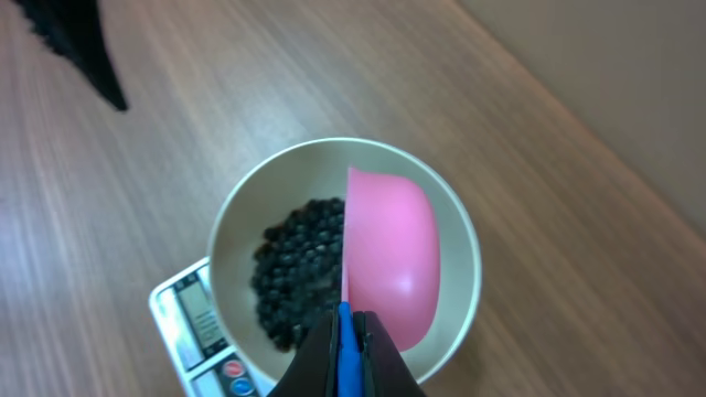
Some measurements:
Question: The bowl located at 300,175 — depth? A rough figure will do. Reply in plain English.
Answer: In camera coordinates, the bowl located at 300,175 has a depth of 28 centimetres.

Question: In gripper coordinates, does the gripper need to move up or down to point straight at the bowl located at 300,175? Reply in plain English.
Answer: In the tool frame, pointing straight at the bowl located at 300,175 requires the gripper to move down.

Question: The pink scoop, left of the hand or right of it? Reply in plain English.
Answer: To bring the tool in line with the pink scoop, nudge it right.

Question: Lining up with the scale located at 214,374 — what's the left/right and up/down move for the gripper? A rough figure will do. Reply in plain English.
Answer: The alignment correction needed for the scale in the gripper's frame is 10 centimetres left and 16 centimetres down.

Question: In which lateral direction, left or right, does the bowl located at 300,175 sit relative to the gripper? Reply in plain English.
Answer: Measured against the claw, the bowl located at 300,175 lies left.

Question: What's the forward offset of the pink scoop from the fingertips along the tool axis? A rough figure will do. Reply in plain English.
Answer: The forward offset of the pink scoop from the gripper's fingertips along the gripper's axis is 4 centimetres.

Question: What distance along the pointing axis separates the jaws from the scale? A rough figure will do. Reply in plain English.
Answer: The scale lies ahead of the gripper tips, along the gripper axis, by 11 centimetres.

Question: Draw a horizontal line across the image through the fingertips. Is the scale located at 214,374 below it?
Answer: Yes.

